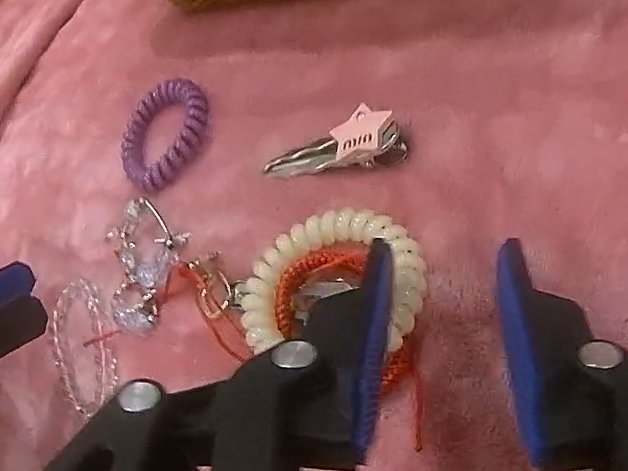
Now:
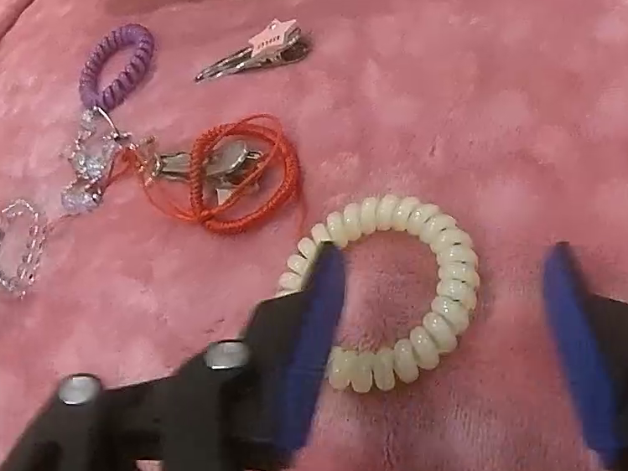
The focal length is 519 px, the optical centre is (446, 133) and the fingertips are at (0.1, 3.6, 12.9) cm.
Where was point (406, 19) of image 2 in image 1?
[536, 124]
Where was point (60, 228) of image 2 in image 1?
[116, 343]
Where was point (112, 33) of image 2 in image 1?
[157, 87]
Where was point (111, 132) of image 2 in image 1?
[164, 235]
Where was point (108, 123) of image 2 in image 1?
[158, 221]
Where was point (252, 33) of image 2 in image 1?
[335, 119]
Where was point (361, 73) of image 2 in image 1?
[483, 201]
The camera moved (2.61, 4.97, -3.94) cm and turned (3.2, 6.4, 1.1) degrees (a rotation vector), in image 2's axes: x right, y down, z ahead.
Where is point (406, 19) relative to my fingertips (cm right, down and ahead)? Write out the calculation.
Same point in image 1: (536, 124)
Lens distortion: small
With the camera's turn undone = (536, 124) rotated by (-3.2, -6.4, -1.1) degrees = (477, 152)
Parallax in y = 152 − 19 = 133 px
Pixels from centre = 152 − 133 = 19 px
Depth = (focal length × move down − pixels from centre × move ahead) / parallax = (519 × 4.97 − 19 × (-3.94)) / 133 = (2579.43 − (-74.86)) / 133 = 2654.29 / 133 = 20.0 cm
Right of the camera = (x − centre x) × depth / focal length = (406 − 446) × 20.0 / 519 = -1.5 cm
Down from the camera = (y − centre y) × depth / focal length = (19 − 133) × 20.0 / 519 = -4.4 cm
From the fingertips = (right, down, depth) − fingertips = (-1.5, -4.4, 20.0) − (0.1, 3.6, 12.9) = (-1.6, -8.0, 7.1) cm
If I closed now, would that point be between the fingertips? no
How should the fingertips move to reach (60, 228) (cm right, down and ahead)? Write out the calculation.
Same point in image 1: (116, 343)
Lens distortion: too large to triangulate
Depth ≈ 17.6 cm
Right of the camera ≈ -16.7 cm
Down from the camera ≈ 4.1 cm
From the fingertips = (right, down, depth) − fingertips = (-16.7, 4.1, 17.6) − (0.1, 3.6, 12.9) = (-16.8, 0.5, 4.7) cm
If I closed now, would that point be between the fingertips? no
